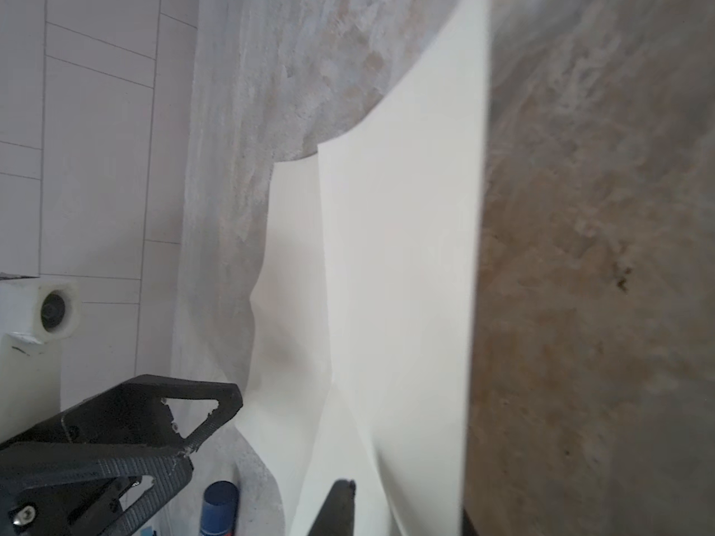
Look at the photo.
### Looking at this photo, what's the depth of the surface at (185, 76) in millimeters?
614 mm

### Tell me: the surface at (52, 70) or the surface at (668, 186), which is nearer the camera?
the surface at (668, 186)

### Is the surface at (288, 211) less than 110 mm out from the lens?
nope

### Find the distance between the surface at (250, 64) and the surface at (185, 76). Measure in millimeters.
343 mm

